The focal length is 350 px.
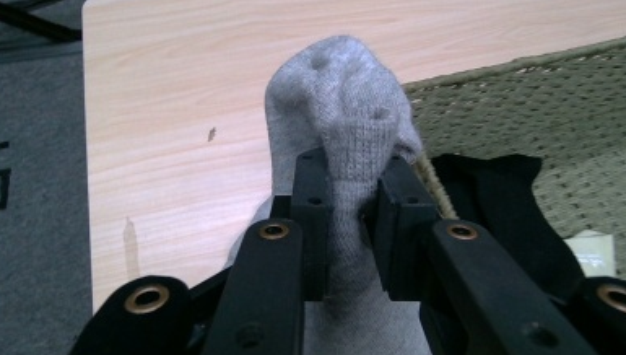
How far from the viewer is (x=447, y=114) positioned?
0.266 m

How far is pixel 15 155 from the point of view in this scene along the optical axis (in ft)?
3.436

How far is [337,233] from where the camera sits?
97 millimetres

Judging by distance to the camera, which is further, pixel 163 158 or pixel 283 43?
pixel 283 43

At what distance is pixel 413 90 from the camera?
0.735ft

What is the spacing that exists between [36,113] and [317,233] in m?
1.352

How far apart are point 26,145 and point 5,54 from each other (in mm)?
385

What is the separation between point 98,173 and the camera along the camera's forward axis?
0.319 m

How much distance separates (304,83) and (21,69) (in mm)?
1467

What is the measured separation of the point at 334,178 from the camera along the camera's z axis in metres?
0.097

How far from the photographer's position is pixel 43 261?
0.926 meters

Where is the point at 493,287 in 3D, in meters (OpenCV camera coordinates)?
(0.031, 0.019, 0.059)

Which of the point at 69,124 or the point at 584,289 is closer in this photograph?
the point at 584,289

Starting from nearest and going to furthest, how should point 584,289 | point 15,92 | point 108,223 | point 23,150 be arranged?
point 584,289 < point 108,223 < point 23,150 < point 15,92

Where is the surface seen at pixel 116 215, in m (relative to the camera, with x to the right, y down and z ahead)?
(-0.167, 0.033, 0.303)

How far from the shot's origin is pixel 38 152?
1054mm

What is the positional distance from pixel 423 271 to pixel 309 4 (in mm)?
412

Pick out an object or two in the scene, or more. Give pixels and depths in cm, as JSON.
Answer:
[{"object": "grey sock", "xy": [337, 106], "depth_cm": 10.0}]
